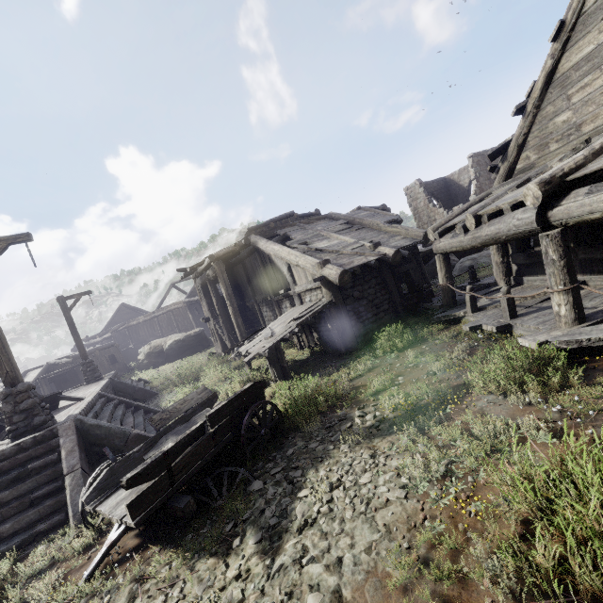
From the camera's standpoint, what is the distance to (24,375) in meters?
25.3

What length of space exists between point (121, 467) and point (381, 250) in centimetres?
986

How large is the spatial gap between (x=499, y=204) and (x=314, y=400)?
5.87 meters

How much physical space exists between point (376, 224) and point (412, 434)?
1105 cm

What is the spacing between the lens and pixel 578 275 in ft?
24.4

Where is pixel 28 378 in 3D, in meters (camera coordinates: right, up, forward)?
(-22.28, -6.27, 24.62)

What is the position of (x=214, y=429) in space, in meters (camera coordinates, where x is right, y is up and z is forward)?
(-1.50, -2.20, 5.20)

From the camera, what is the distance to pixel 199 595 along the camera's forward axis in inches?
127

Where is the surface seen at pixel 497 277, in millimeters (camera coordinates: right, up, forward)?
(6535, 803, 10078)

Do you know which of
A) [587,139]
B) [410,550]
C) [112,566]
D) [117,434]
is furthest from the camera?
[117,434]

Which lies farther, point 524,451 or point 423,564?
point 524,451

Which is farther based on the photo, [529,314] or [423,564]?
[529,314]

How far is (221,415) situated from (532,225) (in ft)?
21.7

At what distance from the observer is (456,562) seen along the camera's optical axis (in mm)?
2648

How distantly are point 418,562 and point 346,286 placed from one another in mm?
8490

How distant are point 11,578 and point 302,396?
5.37 m

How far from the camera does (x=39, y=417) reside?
698 centimetres

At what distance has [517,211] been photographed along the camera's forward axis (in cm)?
604

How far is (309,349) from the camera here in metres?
11.4

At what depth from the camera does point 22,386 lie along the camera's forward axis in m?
6.98

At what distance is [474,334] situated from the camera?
24.7ft

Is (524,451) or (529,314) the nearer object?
(524,451)

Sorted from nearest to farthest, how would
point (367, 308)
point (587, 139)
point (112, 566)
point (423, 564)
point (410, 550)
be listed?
point (423, 564) → point (410, 550) → point (112, 566) → point (587, 139) → point (367, 308)
